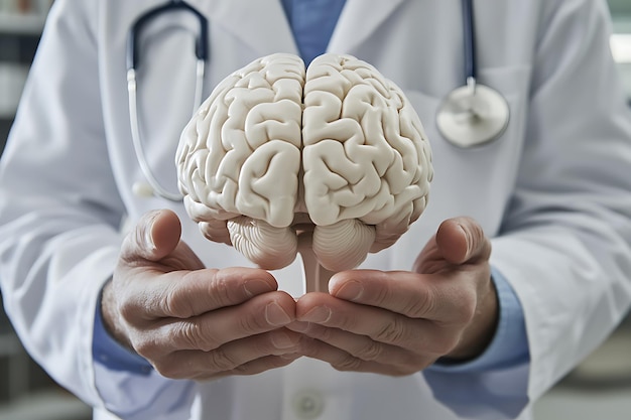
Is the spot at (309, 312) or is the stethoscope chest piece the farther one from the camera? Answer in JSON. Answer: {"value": "stethoscope chest piece"}
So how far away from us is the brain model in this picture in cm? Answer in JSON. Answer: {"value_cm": 55.5}
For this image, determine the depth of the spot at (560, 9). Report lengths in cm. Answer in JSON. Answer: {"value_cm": 77.3}
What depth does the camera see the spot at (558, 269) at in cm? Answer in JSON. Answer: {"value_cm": 73.0}
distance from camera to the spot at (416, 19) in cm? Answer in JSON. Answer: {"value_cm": 76.1}
